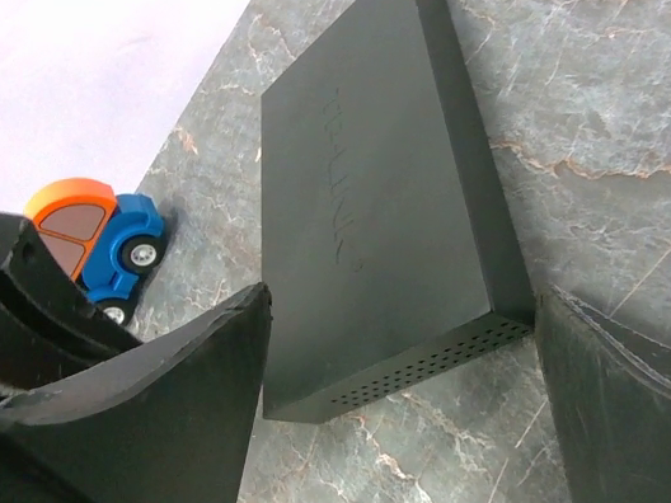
From the tips of the fingers, how far is it to the black box near <395, 277>?

16 mm

